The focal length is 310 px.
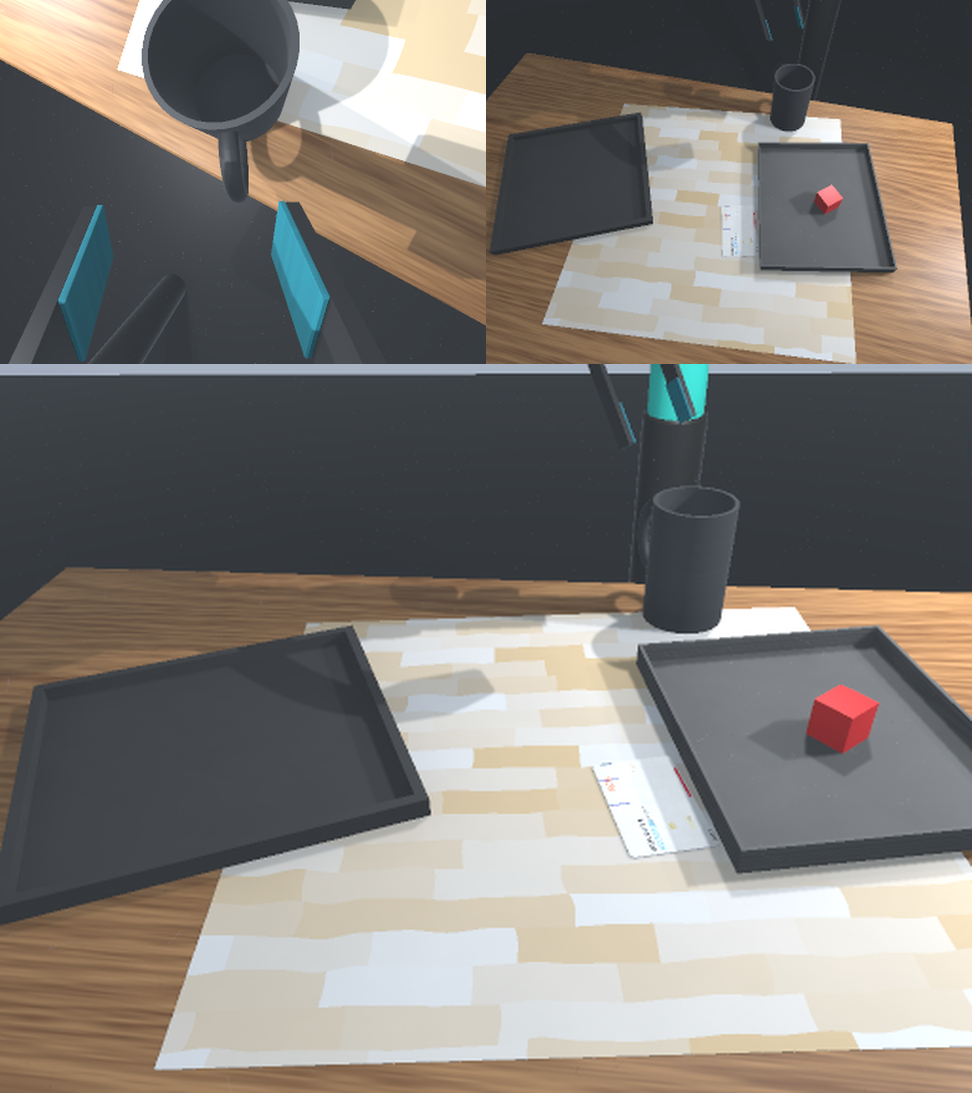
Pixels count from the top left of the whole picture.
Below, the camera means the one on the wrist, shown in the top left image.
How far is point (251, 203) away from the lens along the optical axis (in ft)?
3.298

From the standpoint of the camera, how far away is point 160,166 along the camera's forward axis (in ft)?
3.328

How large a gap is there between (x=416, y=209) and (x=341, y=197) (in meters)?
0.045

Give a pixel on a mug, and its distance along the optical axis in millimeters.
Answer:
(223, 62), 222 millimeters

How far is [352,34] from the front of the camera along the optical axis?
0.722 feet

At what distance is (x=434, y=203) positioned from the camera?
22.6 centimetres

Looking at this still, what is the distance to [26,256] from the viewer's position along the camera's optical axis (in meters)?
1.071

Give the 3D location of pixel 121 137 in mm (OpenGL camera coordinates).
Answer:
(-432, 158, -1016)

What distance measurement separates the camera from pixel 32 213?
41.65 inches

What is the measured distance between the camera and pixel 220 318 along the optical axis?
1.038 metres

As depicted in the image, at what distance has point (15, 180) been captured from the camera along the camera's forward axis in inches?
41.47

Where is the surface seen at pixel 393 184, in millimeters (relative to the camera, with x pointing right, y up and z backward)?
(94, 0, -226)
